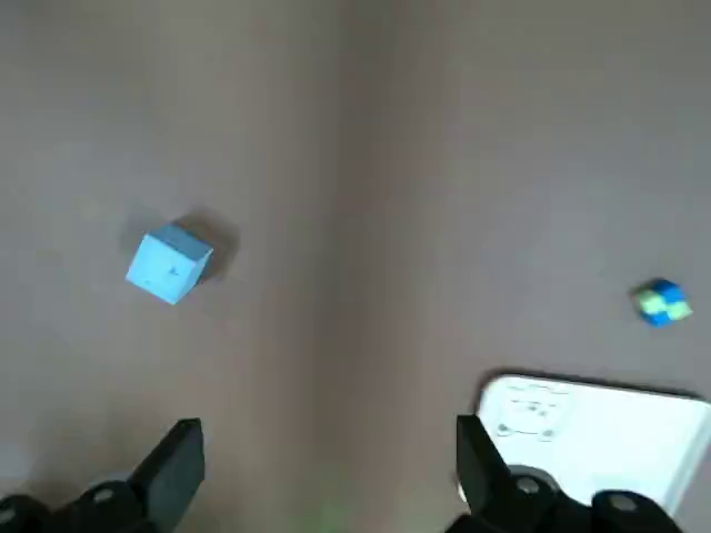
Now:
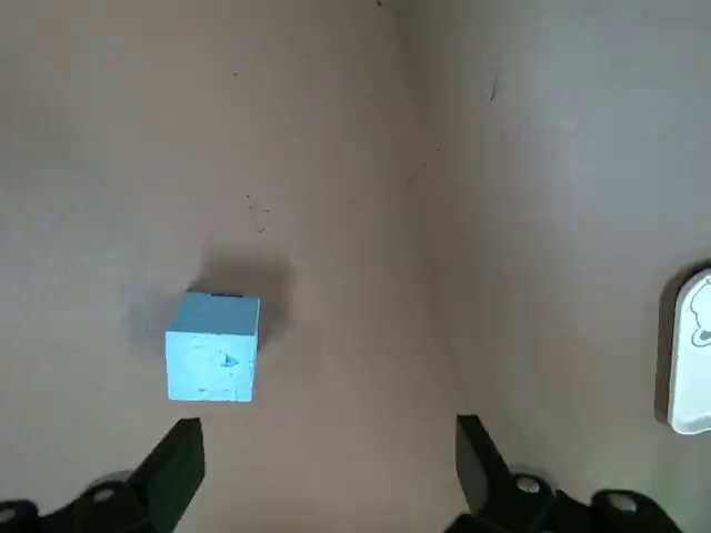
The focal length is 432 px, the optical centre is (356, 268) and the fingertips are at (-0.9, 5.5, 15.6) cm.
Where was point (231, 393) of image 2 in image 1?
[164, 293]
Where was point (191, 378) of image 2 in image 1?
[145, 271]
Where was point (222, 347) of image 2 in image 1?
[174, 260]
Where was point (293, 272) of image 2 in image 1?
[241, 242]
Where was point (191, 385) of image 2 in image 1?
[143, 276]
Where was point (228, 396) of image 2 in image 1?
[161, 294]
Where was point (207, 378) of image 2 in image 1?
[155, 276]
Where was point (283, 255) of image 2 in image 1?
[240, 229]
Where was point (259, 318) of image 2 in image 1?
[207, 260]
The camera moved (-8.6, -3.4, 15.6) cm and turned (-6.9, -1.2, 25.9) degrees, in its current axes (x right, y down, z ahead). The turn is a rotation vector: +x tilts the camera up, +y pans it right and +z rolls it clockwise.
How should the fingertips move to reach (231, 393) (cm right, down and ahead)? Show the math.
Match in image 1: (164, 293)
Lens distortion: small
With the camera's turn undone = (164, 293) rotated by (6.9, 1.2, -25.9) degrees = (195, 321)
Parallax in y = 321 - 393 = -72 px
Pixels from centre = 321 - 268 = 53 px
Depth = (focal length · move down - pixels from centre · move ahead) / parallax = (432 · (-3.4) - 53 · 15.6) / (-72) = (-1468.8 - 826.8) / (-72) = -2295.6 / (-72) = 31.9 cm
Right of the camera = (x - centre x) · depth / focal length = (231 - 356) · 31.9 / 432 = -9.2 cm
Down from the camera = (y - centre y) · depth / focal length = (393 - 268) · 31.9 / 432 = 9.2 cm
From the fingertips = (right, down, depth) - fingertips = (-9.2, 9.2, 31.9) - (-0.9, 5.5, 15.6) = (-8.3, 3.7, 16.3) cm
Would closing now pinch that exact spot? no
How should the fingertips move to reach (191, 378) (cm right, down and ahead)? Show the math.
Match in image 1: (145, 271)
Lens distortion: small
With the camera's turn undone = (145, 271) rotated by (6.9, 1.2, -25.9) degrees = (168, 310)
Parallax in y = 310 - 378 = -68 px
Pixels from centre = 310 - 268 = 42 px
Depth = (focal length · move down - pixels from centre · move ahead) / parallax = (432 · (-3.4) - 42 · 15.6) / (-68) = (-1468.8 - 655.2) / (-68) = -2124 / (-68) = 31.2 cm
Right of the camera = (x - centre x) · depth / focal length = (191 - 356) · 31.2 / 432 = -11.9 cm
Down from the camera = (y - centre y) · depth / focal length = (378 - 268) · 31.2 / 432 = 7.9 cm
From the fingertips = (right, down, depth) - fingertips = (-11.9, 7.9, 31.2) - (-0.9, 5.5, 15.6) = (-11.0, 2.4, 15.6) cm
Would closing now pinch that exact spot? no
